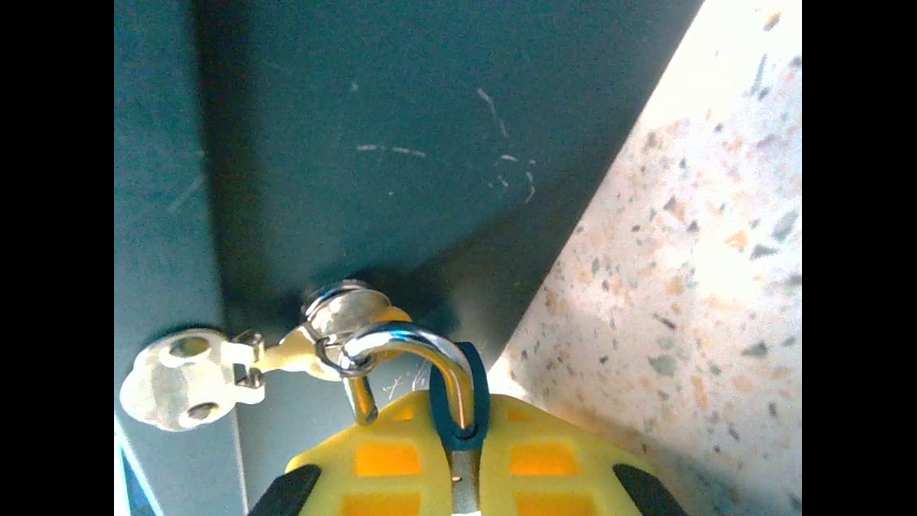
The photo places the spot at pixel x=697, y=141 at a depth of 2 inches.
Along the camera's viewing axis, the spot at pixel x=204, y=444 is 3 inches out.
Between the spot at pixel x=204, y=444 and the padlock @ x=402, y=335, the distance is 2 inches.
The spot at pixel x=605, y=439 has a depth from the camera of 3 inches.
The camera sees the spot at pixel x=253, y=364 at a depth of 3 inches.
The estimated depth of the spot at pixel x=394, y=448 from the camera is 3 inches.
